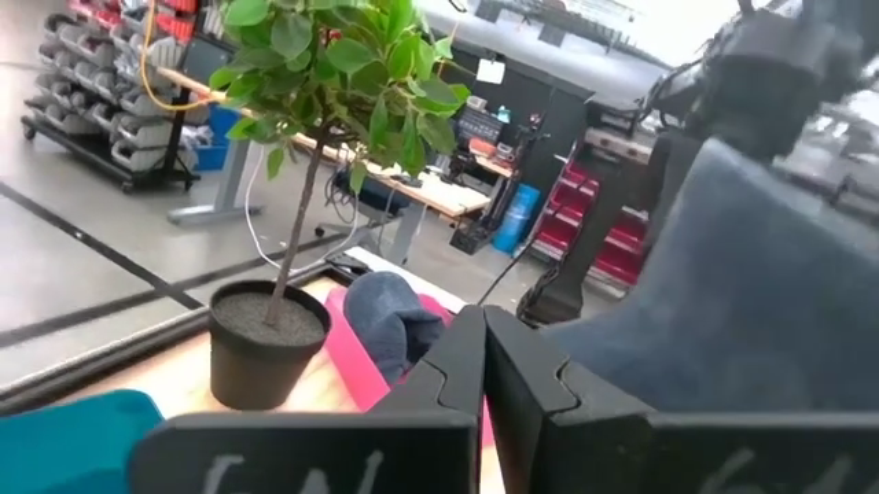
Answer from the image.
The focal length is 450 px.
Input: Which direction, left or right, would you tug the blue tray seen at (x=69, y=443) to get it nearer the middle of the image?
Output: Right
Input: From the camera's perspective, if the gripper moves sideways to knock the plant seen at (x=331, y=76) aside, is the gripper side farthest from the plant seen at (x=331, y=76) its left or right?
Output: Right
